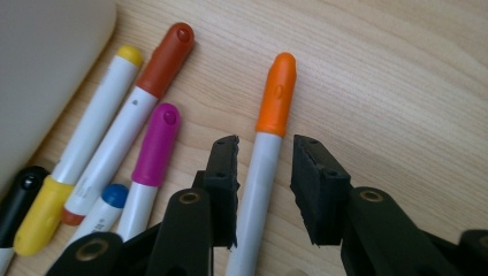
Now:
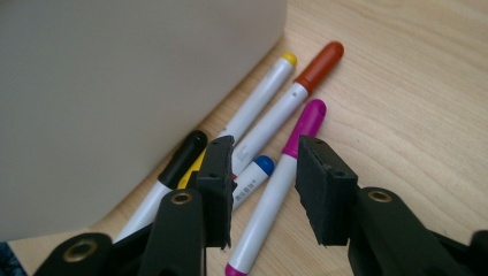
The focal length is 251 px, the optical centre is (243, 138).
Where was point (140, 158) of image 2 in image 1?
out of view
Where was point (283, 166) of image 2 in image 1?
[134, 196]
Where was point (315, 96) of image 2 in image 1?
[168, 97]
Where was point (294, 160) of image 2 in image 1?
[147, 188]
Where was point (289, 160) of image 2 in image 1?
[140, 189]
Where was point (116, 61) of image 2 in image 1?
out of view
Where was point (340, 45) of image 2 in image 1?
[185, 27]
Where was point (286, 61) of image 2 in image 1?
[123, 60]
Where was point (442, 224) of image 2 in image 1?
hidden
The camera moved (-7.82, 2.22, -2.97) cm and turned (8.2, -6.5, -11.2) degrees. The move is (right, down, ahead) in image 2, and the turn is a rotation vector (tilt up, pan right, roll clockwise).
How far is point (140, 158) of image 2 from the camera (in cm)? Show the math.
Same point in image 1: out of view, so can't triangulate
Depth by eye ≈ 16.0 cm
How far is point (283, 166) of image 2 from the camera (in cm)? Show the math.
Same point in image 1: (134, 196)
Lens distortion: small
Without the rotation = (134, 196) rotated by (-8.2, 6.5, 11.2) degrees = (150, 212)
Disparity in x = 150 − 283 = -133 px
Pixels from centre = 150 − 243 = -93 px
Depth = (focal length × move right − pixels from centre × move ahead) ÷ disparity = (251 × (-7.82) − (-93) × (-2.97)) ÷ (-133) = (-1962.82 − 276.21) ÷ (-133) = -2239.03 ÷ (-133) = 16.8 cm
